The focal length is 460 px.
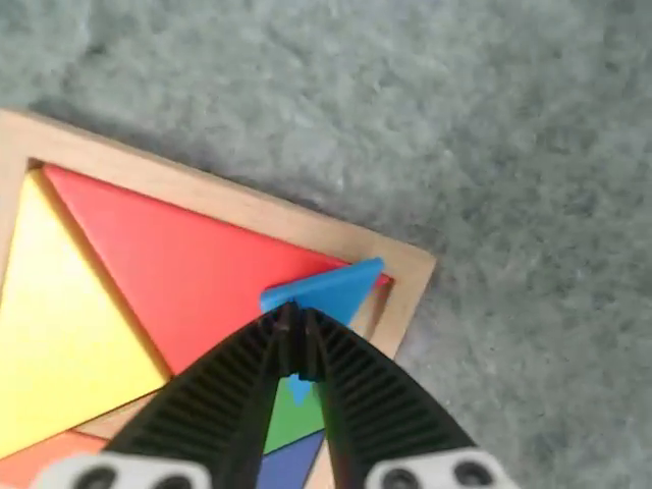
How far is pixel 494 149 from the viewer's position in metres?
0.125

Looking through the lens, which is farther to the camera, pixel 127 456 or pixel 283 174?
pixel 283 174

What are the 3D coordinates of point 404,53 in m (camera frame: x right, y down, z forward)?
(0.022, -0.048, 0.119)

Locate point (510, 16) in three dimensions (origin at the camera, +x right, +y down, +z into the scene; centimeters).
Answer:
(4.8, -5.6, 11.6)

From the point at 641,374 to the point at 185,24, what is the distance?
0.543 feet

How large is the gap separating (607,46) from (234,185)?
0.334 feet

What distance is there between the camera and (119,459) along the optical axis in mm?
71

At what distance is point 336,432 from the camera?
3.44 inches

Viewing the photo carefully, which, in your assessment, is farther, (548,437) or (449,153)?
(548,437)

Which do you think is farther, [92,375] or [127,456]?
[92,375]

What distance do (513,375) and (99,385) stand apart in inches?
4.92

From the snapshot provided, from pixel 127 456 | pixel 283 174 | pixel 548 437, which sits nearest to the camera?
pixel 127 456

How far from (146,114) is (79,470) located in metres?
0.089

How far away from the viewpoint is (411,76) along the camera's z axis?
12.1 cm

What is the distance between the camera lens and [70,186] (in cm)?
12.0

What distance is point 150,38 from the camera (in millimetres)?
119

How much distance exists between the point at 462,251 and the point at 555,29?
62mm

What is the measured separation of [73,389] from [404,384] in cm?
10.1

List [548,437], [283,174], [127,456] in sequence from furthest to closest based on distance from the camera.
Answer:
[548,437], [283,174], [127,456]

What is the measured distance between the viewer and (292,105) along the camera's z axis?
0.123 meters

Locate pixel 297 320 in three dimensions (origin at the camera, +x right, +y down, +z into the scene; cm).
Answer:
(-0.6, 2.1, 12.1)

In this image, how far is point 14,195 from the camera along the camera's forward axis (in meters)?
0.117

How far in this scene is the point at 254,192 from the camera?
0.121 m
